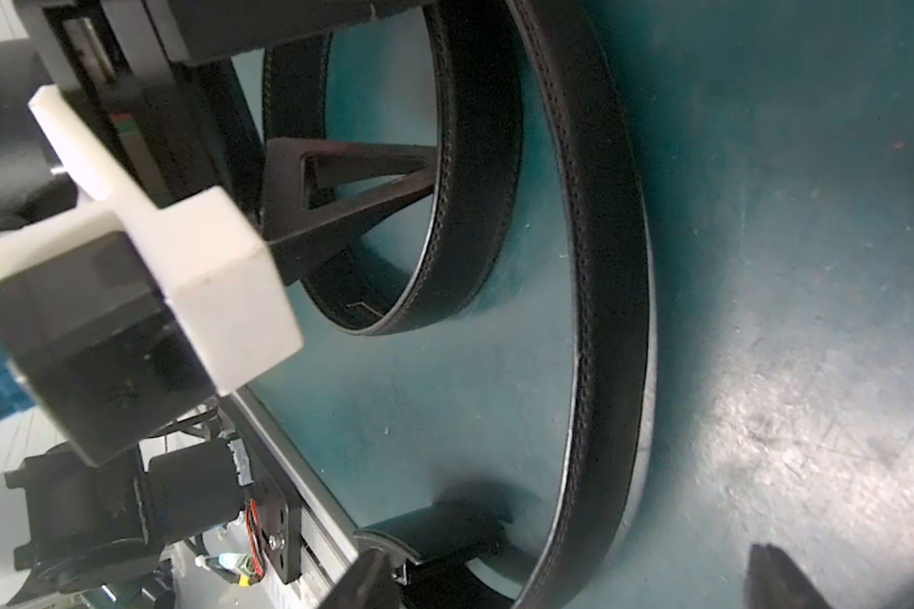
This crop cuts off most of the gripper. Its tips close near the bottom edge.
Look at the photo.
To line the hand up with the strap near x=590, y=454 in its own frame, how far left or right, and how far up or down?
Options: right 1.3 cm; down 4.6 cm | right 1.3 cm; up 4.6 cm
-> right 1.3 cm; down 4.6 cm
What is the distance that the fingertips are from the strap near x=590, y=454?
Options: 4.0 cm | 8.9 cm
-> 8.9 cm
